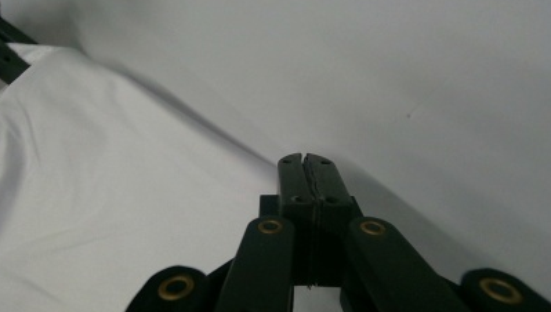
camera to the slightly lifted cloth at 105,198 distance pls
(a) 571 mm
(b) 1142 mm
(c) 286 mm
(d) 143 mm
(d) 143 mm
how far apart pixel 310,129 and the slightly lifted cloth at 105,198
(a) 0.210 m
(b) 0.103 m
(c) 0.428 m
(b) 0.103 m
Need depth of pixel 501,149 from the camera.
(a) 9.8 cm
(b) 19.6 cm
(a) 9.8 cm
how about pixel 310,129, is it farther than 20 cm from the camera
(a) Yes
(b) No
(b) No
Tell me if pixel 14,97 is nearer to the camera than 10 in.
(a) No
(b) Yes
(b) Yes
